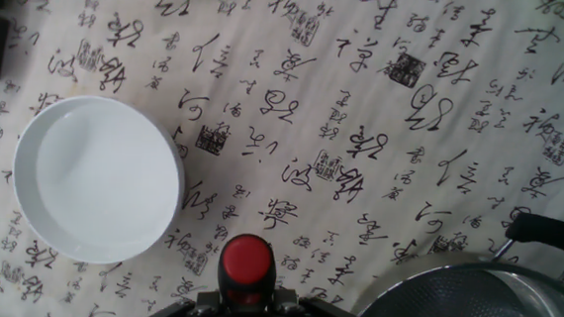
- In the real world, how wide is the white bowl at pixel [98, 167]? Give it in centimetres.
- about 17.9 centimetres
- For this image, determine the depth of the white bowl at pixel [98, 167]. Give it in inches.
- about 20.9 inches
